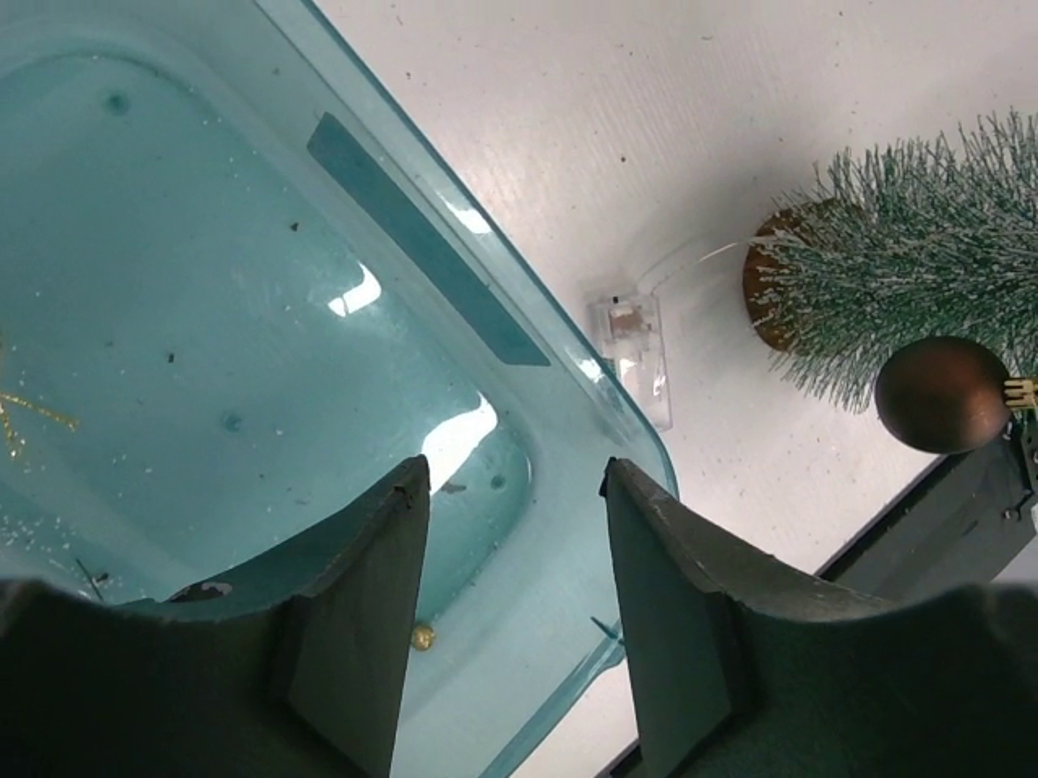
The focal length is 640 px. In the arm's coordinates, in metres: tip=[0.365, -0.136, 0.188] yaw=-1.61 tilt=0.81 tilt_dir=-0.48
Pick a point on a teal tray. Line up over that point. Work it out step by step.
Teal tray: at (271, 307)
Spot straight below the gripper: (373, 380)
Error right in the picture ~ -0.043 m
Error up in the picture ~ 0.035 m
Picture right, in the arm's axes = (cos(yaw), sin(yaw)) = (cos(-1.61), sin(-1.61)) = (-0.039, -0.999)
Picture up, in the arm's axes = (-sin(yaw), cos(yaw)) = (0.999, -0.039)
Move = error right * picture right + error up * picture up = -0.043 * (-0.039, -0.999) + 0.035 * (0.999, -0.039) = (0.037, 0.042) m
Target = tip + move = (0.365, -0.136) + (0.037, 0.042) = (0.402, -0.094) m
Length of the move = sqrt(0.037**2 + 0.042**2) = 0.056 m
Already lined up (within 0.02 m)? 0.056 >= 0.02, so no
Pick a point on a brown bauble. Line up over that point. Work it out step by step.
Brown bauble: at (943, 384)
Spot straight below the gripper: (373, 380)
Error right in the picture ~ 0.184 m
Error up in the picture ~ 0.006 m
Picture right, in the arm's axes = (cos(yaw), sin(yaw)) = (cos(-1.61), sin(-1.61)) = (-0.039, -0.999)
Picture up, in the arm's axes = (-sin(yaw), cos(yaw)) = (0.999, -0.039)
Move = error right * picture right + error up * picture up = 0.184 * (-0.039, -0.999) + 0.006 * (0.999, -0.039) = (-0.001, -0.184) m
Target = tip + move = (0.365, -0.136) + (-0.001, -0.184) = (0.364, -0.320) m
Length of the move = sqrt((-0.001)**2 + (-0.184)**2) = 0.184 m
Already lined up (within 0.02 m)? 0.184 >= 0.02, so no
